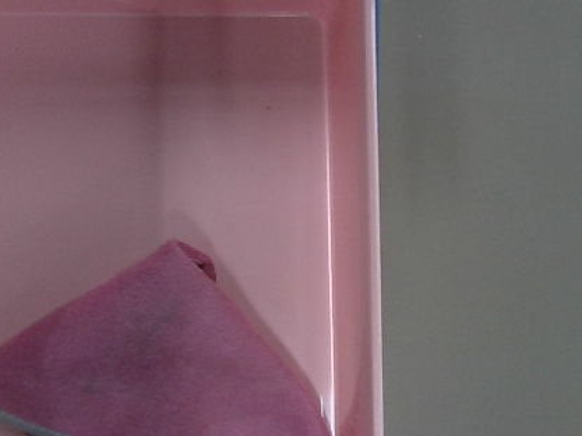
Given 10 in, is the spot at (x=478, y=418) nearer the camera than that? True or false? false
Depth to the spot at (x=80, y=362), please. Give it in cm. about 33.2 cm
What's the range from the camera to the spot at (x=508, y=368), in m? about 0.359 m
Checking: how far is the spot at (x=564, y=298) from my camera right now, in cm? about 35.9 cm
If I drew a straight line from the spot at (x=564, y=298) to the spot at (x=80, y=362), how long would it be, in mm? about 264 mm
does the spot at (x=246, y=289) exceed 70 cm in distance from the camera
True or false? false
